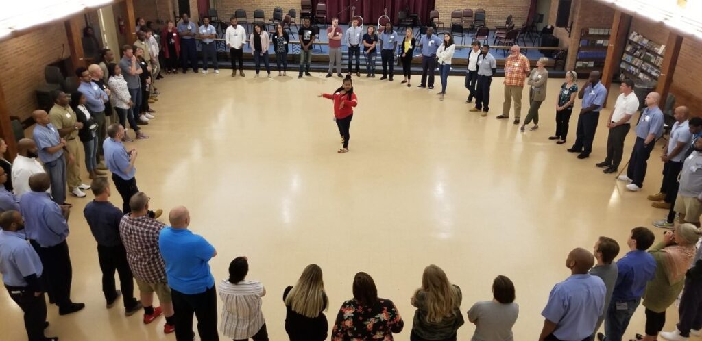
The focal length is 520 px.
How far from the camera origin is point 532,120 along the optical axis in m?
9.77

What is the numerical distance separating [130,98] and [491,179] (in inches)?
223

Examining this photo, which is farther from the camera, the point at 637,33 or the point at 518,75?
the point at 637,33

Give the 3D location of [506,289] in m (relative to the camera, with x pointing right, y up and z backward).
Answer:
(0.95, -0.73, -3.16)

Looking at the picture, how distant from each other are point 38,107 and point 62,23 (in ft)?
6.15

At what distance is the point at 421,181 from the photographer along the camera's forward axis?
7133mm

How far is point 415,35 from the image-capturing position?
15445mm

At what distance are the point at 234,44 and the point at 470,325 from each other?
372 inches

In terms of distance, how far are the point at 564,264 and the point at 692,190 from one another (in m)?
1.66

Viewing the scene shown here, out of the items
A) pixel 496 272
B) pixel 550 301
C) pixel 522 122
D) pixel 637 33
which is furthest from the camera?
pixel 637 33

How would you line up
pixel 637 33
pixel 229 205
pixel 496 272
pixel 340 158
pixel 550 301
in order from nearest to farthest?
1. pixel 550 301
2. pixel 496 272
3. pixel 229 205
4. pixel 340 158
5. pixel 637 33

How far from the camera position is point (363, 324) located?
314cm

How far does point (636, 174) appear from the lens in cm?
698

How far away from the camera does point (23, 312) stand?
4.46 m

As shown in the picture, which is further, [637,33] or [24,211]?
[637,33]

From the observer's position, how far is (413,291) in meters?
4.91

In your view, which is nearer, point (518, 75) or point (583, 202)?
point (583, 202)

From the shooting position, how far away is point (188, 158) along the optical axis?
7703 millimetres

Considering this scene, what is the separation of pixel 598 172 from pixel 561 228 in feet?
6.54

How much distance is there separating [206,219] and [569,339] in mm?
4144

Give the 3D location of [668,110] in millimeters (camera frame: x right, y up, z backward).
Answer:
(5750, 1085, -9383)

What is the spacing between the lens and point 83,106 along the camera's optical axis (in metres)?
6.57

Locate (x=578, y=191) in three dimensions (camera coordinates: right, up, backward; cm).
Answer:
(308, -28, -700)
